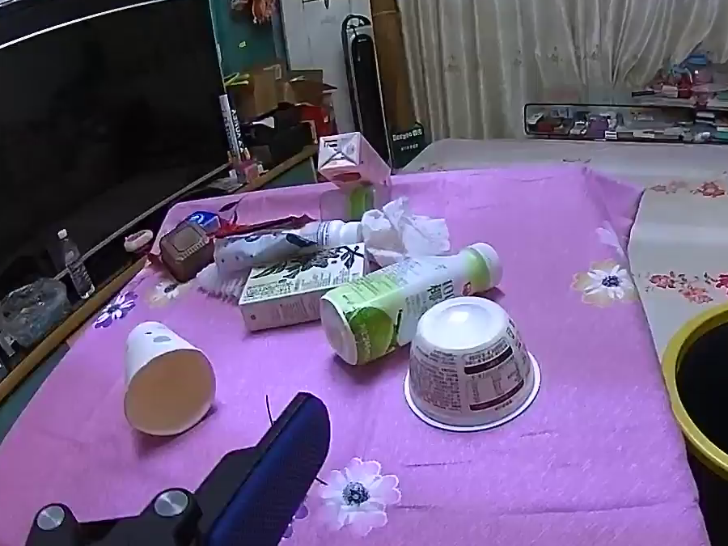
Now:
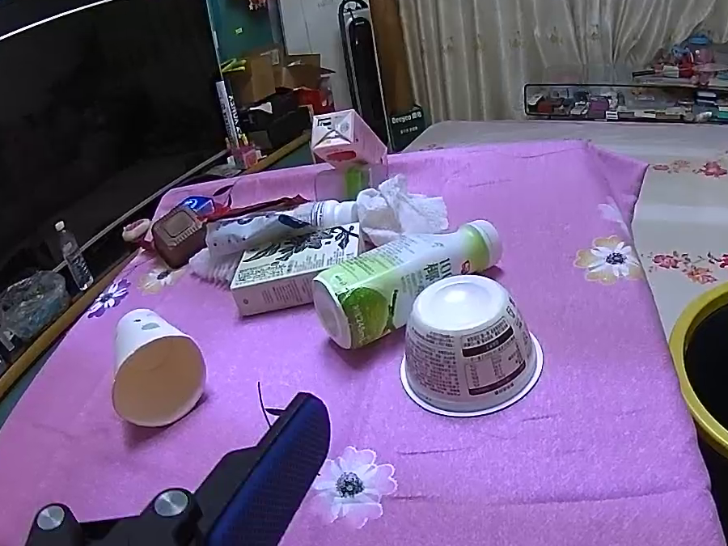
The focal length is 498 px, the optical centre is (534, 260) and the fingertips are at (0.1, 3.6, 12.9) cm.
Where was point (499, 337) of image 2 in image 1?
[499, 356]
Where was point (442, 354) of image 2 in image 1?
[445, 372]
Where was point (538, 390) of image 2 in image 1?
[535, 407]
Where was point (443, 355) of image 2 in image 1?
[446, 373]
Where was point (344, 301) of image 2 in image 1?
[352, 319]
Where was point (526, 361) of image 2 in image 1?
[524, 379]
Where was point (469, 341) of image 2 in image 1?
[470, 359]
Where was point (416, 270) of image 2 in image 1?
[420, 291]
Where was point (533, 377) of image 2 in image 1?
[531, 394]
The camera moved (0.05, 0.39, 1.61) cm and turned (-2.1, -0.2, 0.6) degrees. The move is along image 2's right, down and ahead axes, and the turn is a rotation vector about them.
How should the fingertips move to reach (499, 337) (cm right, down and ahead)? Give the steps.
In image 1: (499, 356)
Lens distortion: small
Corrected for the turn = (499, 356) rotated by (2.1, 0.2, -0.6) degrees = (502, 338)
Parallax in x = 502 − 499 = 3 px, too small to triangulate
Depth ≈ 28.0 cm
Right of the camera = (x − centre x) × depth ÷ focal length = (499 − 534) × 28.0 ÷ 498 = -2.0 cm
Down from the camera = (y − centre y) × depth ÷ focal length = (337 − 260) × 28.0 ÷ 498 = 4.3 cm
From the fingertips = (right, down, depth) − fingertips = (-2.0, 4.3, 28.0) − (0.1, 3.6, 12.9) = (-2.1, 0.7, 15.1) cm
Between the fingers? no
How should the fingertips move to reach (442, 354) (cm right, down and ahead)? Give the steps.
In image 1: (445, 372)
Lens distortion: small
Corrected for the turn = (445, 372) rotated by (2.1, 0.2, -0.6) degrees = (449, 354)
Parallax in x = 449 − 442 = 7 px, too small to triangulate
Depth ≈ 27.3 cm
Right of the camera ≈ -5.2 cm
Down from the camera ≈ 5.3 cm
From the fingertips = (right, down, depth) − fingertips = (-5.2, 5.3, 27.3) − (0.1, 3.6, 12.9) = (-5.3, 1.7, 14.4) cm
Between the fingers? no
